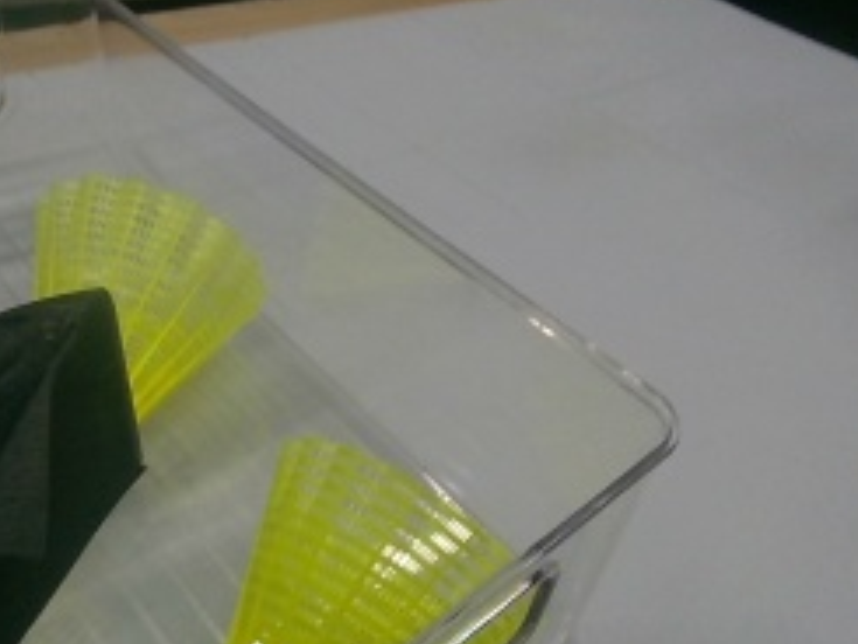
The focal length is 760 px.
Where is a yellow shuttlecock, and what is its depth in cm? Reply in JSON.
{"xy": [131, 236], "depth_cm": 20.2}
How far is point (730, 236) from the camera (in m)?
0.35
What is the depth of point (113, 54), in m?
0.25
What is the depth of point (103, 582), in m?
0.18
